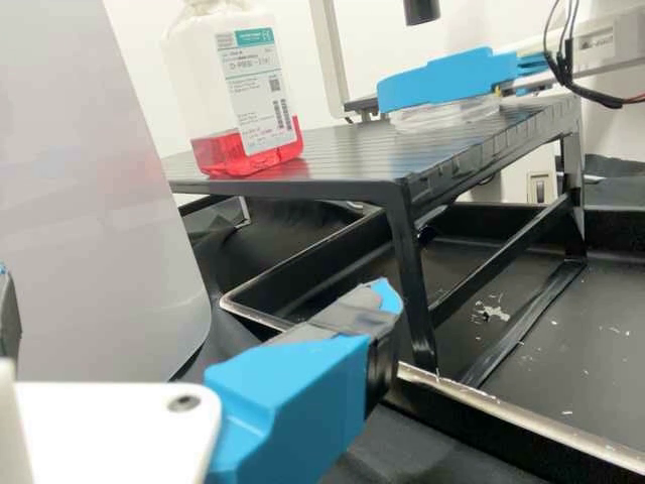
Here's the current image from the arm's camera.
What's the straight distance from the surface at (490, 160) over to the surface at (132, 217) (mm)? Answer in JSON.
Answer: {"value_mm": 261}
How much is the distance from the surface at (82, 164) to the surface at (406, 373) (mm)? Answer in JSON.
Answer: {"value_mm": 259}
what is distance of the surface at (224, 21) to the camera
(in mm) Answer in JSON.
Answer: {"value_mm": 321}
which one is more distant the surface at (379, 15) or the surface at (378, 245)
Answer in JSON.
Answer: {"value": "surface at (379, 15)"}
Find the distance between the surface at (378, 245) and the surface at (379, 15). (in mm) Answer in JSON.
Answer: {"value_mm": 431}
